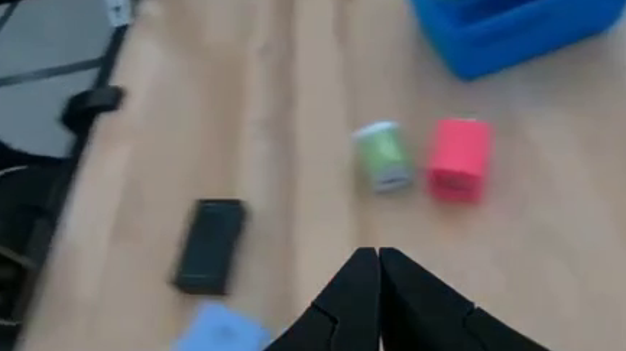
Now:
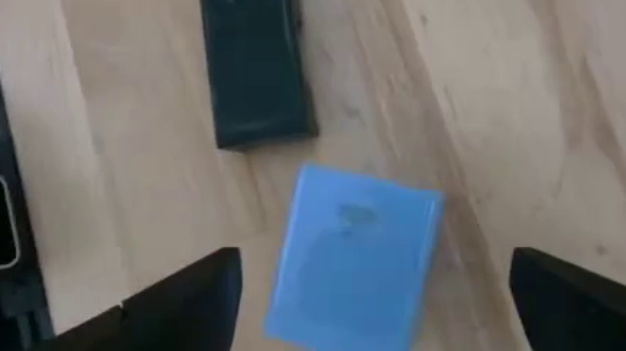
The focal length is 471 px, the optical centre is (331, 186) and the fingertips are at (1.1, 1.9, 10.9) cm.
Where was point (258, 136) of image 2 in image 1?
[195, 283]
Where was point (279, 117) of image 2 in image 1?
[212, 275]
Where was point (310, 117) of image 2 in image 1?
[223, 280]
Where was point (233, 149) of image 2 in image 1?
[179, 288]
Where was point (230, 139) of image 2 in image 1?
[180, 280]
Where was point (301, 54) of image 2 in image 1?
[235, 246]
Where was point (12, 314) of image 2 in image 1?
out of view
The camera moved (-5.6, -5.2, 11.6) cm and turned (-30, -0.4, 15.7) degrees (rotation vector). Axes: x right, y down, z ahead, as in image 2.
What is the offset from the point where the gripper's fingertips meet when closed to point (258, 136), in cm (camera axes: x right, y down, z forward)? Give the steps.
Match in image 1: (195, 283)
Lens distortion: small
With the camera's turn undone = (195, 283) rotated by (30, 0.4, -15.7) degrees = (194, 67)
Shift in y = 67 − 136 = -69 px
Pixels from centre = 67 − 186 = -119 px
Depth = (focal length × move down − pixels from centre × move ahead) ÷ shift = (471 × (-5.2) − (-119) × 11.6) ÷ (-69) = (-2449.2 − (-1380.4)) ÷ (-69) = -1068.8 ÷ (-69) = 15.5 cm
Right of the camera = (x − centre x) × depth ÷ focal length = (258 − 331) × 15.5 ÷ 471 = -2.4 cm
Down from the camera = (y − centre y) × depth ÷ focal length = (136 − 186) × 15.5 ÷ 471 = -1.6 cm
From the fingertips = (right, down, depth) − fingertips = (-2.4, -1.6, 15.5) − (1.1, 1.9, 10.9) = (-3.5, -3.5, 4.6) cm
Is that point where the fingertips would close? no
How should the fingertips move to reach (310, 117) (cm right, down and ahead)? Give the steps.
Match in image 1: (223, 280)
Lens distortion: small
With the camera's turn undone = (223, 280) rotated by (30, 0.4, -15.7) degrees = (220, 57)
Shift in x = 220 − 310 = -90 px
Pixels from centre = 220 − 331 = -111 px
Depth = (focal length × move right − pixels from centre × move ahead) ÷ shift = (471 × (-5.6) − (-111) × 11.6) ÷ (-90) = (-2637.6 − (-1287.6)) ÷ (-90) = -1350 ÷ (-90) = 15.0 cm
Right of the camera = (x − centre x) × depth ÷ focal length = (310 − 331) × 15.0 ÷ 471 = -0.7 cm
Down from the camera = (y − centre y) × depth ÷ focal length = (117 − 186) × 15.0 ÷ 471 = -2.2 cm
From the fingertips = (right, down, depth) − fingertips = (-0.7, -2.2, 15.0) − (1.1, 1.9, 10.9) = (-1.8, -4.1, 4.1) cm
Is that point where the fingertips would close? no
